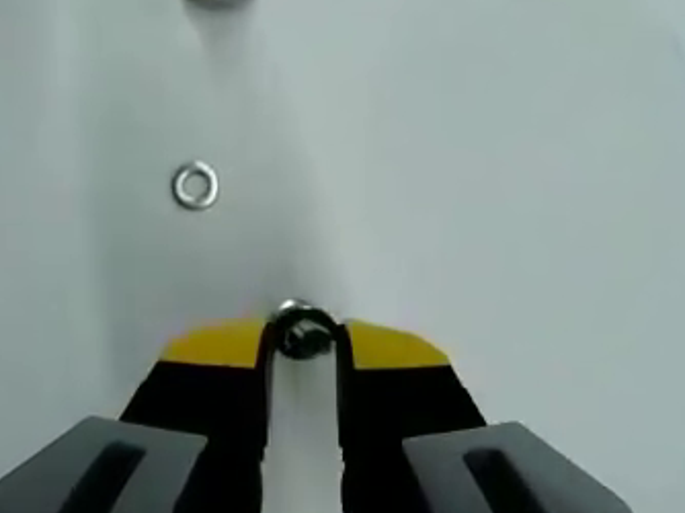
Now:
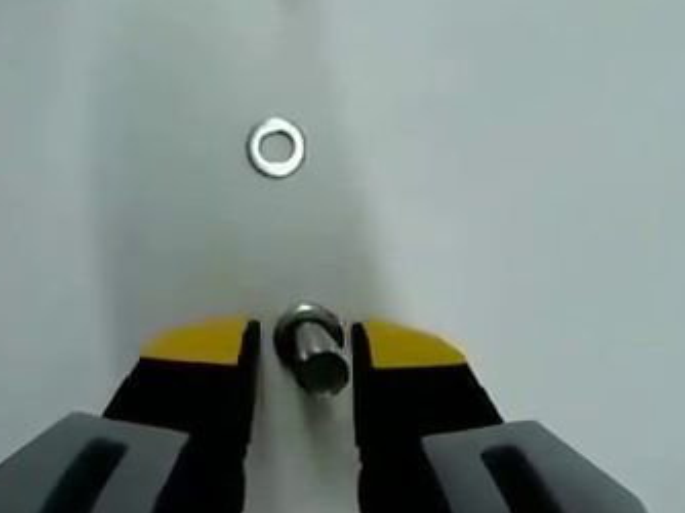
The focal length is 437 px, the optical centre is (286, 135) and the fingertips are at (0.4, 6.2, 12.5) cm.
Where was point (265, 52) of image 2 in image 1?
[195, 104]
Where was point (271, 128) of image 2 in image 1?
[192, 170]
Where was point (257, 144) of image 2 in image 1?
[180, 184]
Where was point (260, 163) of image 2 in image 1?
[184, 198]
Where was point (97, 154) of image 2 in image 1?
[59, 186]
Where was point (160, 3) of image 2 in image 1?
[108, 57]
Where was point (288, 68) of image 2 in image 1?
[216, 116]
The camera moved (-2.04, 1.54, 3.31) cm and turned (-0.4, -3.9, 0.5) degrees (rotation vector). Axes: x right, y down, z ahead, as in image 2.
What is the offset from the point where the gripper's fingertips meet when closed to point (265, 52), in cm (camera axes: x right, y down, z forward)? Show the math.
Same point in image 1: (195, 104)
Lens distortion: small
Without the rotation = (195, 104) rotated by (0.4, 3.9, -0.5) degrees = (225, 102)
Parallax in y = 102 − 52 = 50 px
Pixels from centre = 102 − 135 = -33 px
Depth = (focal length × move down − pixels from centre × move ahead) ÷ parallax = (437 × 1.54 − (-33) × 3.31) ÷ 50 = (672.98 − (-109.23)) ÷ 50 = 782.21 ÷ 50 = 15.6 cm
Right of the camera = (x − centre x) × depth ÷ focal length = (265 − 286) × 15.6 ÷ 437 = -0.7 cm
Down from the camera = (y − centre y) × depth ÷ focal length = (52 − 135) × 15.6 ÷ 437 = -3.0 cm
From the fingertips = (right, down, depth) − fingertips = (-0.7, -3.0, 15.6) − (0.4, 6.2, 12.5) = (-1.1, -9.2, 3.1) cm
Would the fingertips close on that exact spot? no
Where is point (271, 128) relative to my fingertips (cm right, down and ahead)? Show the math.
Same point in image 1: (192, 170)
Lens distortion: small
Without the rotation = (192, 170) rotated by (0.4, 3.9, -0.5) degrees = (223, 167)
Parallax in x = 223 − 271 = -48 px
Pixels from centre = 223 − 286 = -63 px
Depth = (focal length × move right − pixels from centre × move ahead) ÷ parallax = (437 × (-2.04) − (-63) × 3.31) ÷ (-48) = (-891.48 − (-208.53)) ÷ (-48) = -682.95 ÷ (-48) = 14.2 cm
Right of the camera = (x − centre x) × depth ÷ focal length = (271 − 286) × 14.2 ÷ 437 = -0.5 cm
Down from the camera = (y − centre y) × depth ÷ focal length = (128 − 135) × 14.2 ÷ 437 = -0.2 cm
From the fingertips = (right, down, depth) − fingertips = (-0.5, -0.2, 14.2) − (0.4, 6.2, 12.5) = (-0.9, -6.4, 1.7) cm
Would the fingertips close on that exact spot? no
